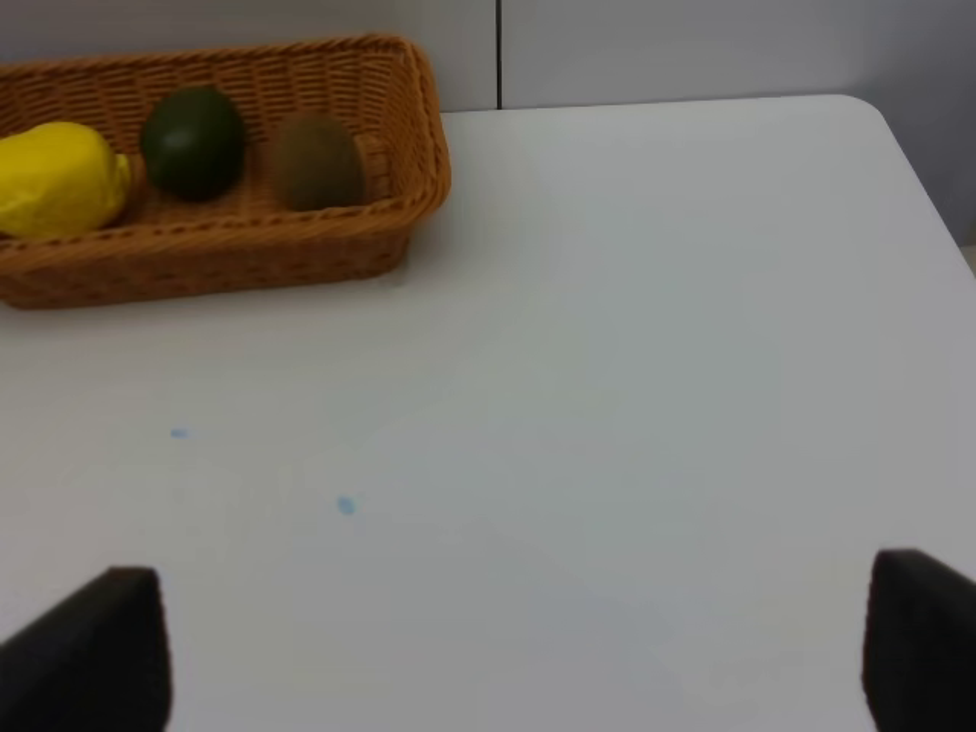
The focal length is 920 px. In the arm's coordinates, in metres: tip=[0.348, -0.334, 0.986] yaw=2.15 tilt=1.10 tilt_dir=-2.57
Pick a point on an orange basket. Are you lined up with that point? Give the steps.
Orange basket: at (229, 252)
Going straight down, the gripper lands: below the picture
Gap right in the picture ≈ -0.144 m
Gap up in the picture ≈ 0.326 m
Picture right, in the arm's axes = (cos(yaw), sin(yaw)) = (cos(2.15), sin(2.15)) = (-0.547, 0.837)
Picture up, in the arm's axes = (-sin(yaw), cos(yaw)) = (-0.837, -0.547)
Move = gap right × picture right + gap up × picture up = -0.144 × (-0.547, 0.837) + 0.326 × (-0.837, -0.547) = (-0.194, -0.299) m
Goal = tip + move = (0.348, -0.334) + (-0.194, -0.299) = (0.154, -0.633) m
Distance to move = √((-0.194)² + (-0.299)²) = 0.356 m
Lined up (within 0.02 m)? 0.356 ≥ 0.02, so no
